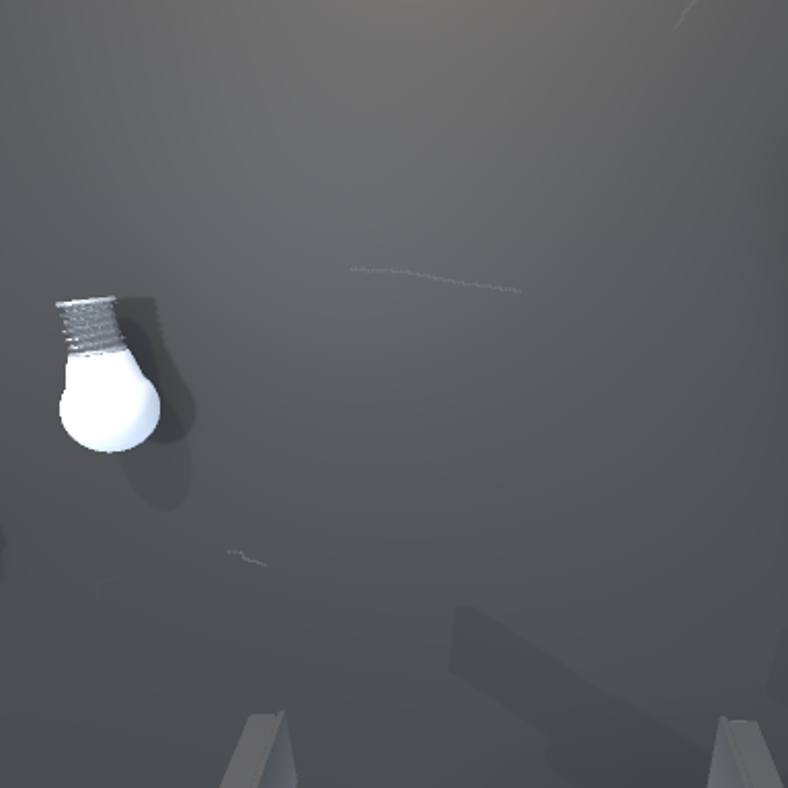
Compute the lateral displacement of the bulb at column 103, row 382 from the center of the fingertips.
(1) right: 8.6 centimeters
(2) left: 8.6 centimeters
(2) left: 8.6 centimeters
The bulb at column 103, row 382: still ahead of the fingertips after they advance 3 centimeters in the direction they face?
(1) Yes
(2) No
(1) Yes
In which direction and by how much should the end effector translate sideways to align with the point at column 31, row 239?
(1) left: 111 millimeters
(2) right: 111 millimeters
(1) left: 111 millimeters
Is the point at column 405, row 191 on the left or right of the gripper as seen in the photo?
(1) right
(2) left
(2) left
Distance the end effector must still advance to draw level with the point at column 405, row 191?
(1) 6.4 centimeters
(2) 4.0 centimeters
(1) 6.4 centimeters
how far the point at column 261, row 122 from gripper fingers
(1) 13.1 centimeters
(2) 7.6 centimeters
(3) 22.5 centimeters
(1) 13.1 centimeters
